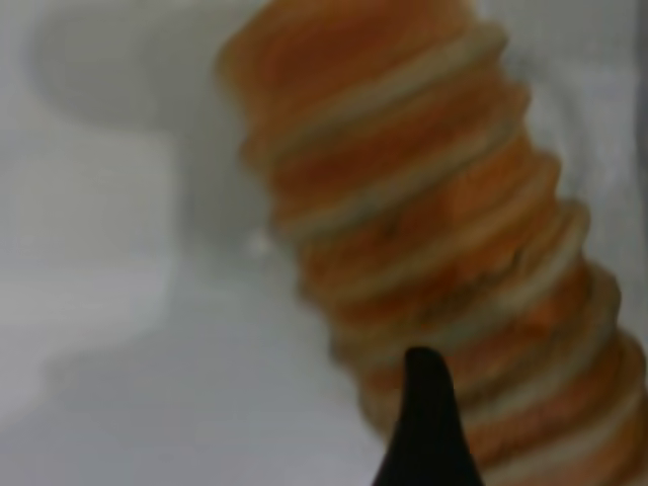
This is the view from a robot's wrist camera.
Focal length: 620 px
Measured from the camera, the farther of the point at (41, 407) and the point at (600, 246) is the point at (600, 246).
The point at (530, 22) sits 6.5 in from the camera.
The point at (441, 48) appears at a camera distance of 4.7 in.
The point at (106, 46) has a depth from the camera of 5.7 in.
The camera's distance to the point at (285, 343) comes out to 6.5 in.
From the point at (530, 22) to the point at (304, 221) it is 3.5 in.
